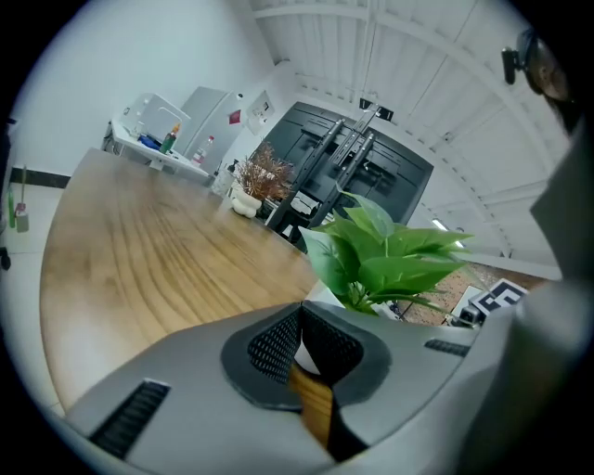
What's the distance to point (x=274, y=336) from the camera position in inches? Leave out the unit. 2.7
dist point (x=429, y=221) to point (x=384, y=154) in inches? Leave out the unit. 103.4
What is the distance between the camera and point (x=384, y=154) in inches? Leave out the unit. 26.6
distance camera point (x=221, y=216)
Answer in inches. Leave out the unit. 14.2
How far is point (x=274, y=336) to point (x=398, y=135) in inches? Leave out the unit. 105.2
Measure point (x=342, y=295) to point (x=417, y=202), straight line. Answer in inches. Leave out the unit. 37.0
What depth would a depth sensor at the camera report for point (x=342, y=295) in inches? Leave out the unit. 5.4
